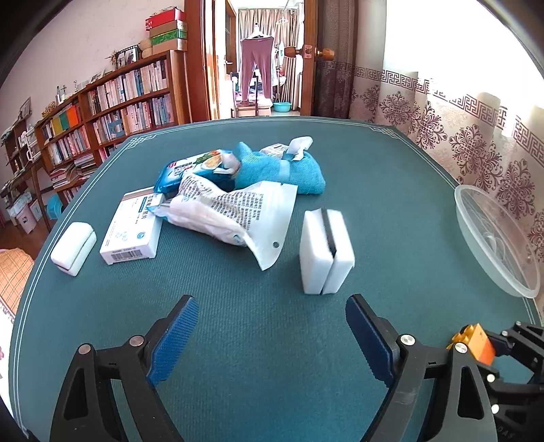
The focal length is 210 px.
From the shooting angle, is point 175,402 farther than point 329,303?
No

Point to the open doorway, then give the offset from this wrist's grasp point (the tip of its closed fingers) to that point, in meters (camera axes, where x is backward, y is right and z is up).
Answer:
[261, 61], offset (-1.730, -0.141, 2.191)

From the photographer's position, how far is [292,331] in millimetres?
140

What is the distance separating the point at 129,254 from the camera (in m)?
0.168

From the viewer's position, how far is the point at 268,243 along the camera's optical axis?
0.172m

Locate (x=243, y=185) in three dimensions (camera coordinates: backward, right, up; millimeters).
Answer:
(-210, -31, 56)

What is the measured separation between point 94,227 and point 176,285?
176 millimetres

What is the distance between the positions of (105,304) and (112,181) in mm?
257

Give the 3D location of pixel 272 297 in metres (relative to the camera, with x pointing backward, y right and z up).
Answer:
(-0.159, -0.001, -0.045)

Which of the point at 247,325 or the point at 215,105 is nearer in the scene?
the point at 247,325

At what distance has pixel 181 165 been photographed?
0.748ft

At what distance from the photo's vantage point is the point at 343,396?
0.348 ft

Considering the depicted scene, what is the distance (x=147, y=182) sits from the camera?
0.892ft

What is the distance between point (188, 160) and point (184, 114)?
4.180 feet

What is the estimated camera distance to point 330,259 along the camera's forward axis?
0.126 m

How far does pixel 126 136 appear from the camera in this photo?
3.583ft

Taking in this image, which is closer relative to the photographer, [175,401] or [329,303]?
[175,401]

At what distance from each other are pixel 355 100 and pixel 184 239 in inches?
36.97
